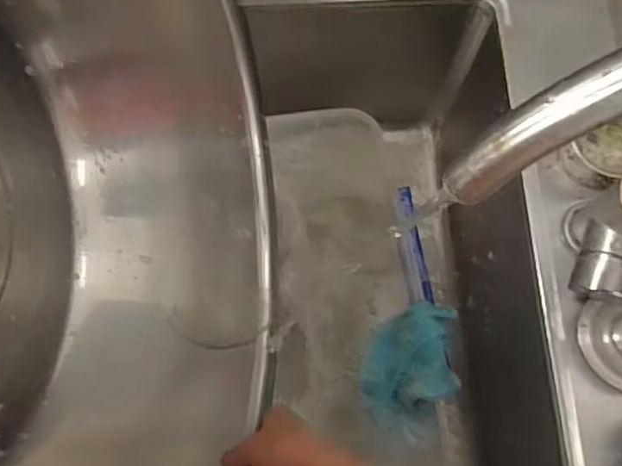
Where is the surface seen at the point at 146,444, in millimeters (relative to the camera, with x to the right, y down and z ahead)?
(-141, 182, 538)

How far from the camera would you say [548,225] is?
0.54 m

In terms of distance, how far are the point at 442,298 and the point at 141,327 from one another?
390 millimetres

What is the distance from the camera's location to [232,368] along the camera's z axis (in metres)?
0.61

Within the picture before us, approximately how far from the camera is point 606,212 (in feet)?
1.59

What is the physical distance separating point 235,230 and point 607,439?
15.21 inches

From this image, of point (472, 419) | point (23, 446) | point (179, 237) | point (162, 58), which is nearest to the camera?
point (23, 446)

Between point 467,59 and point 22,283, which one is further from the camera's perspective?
point 467,59

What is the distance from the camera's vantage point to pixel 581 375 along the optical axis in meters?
0.50

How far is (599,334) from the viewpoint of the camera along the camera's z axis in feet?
1.65

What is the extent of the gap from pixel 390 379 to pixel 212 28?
396 millimetres

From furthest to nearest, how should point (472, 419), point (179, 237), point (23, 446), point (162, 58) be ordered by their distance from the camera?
point (472, 419) → point (179, 237) → point (162, 58) → point (23, 446)

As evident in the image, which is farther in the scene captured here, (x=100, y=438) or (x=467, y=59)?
(x=467, y=59)

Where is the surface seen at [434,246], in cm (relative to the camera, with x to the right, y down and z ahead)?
(16.1, 1.8, 82.0)

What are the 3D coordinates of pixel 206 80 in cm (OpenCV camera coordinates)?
(-9.8, -14.4, 59.2)

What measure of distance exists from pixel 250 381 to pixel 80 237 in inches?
8.48

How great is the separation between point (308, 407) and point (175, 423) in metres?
0.16

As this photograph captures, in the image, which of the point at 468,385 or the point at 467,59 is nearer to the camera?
the point at 467,59

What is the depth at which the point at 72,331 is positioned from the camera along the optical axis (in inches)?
23.09

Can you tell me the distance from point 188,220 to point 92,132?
0.12 metres

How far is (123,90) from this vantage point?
0.57 m

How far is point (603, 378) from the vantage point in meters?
0.50

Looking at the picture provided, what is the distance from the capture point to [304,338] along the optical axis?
2.270 feet
